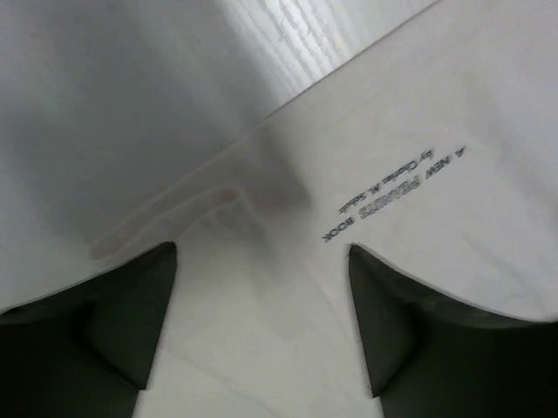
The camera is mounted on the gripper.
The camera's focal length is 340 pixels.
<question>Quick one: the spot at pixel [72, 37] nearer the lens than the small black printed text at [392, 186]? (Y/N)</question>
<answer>Y.</answer>
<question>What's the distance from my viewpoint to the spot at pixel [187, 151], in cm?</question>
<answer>In camera coordinates, the spot at pixel [187, 151] has a depth of 15.8 cm.</answer>
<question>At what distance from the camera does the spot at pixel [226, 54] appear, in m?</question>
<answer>The distance from the camera to the spot at pixel [226, 54] is 0.139 m.</answer>
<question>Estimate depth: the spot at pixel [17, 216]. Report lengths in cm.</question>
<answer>The spot at pixel [17, 216] appears at a camera distance of 16.1 cm.</answer>
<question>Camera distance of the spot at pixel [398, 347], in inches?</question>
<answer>The distance from the camera to the spot at pixel [398, 347] is 3.4 in.</answer>
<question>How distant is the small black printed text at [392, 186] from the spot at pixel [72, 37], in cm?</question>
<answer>The spot at pixel [72, 37] and the small black printed text at [392, 186] are 16.3 cm apart.</answer>
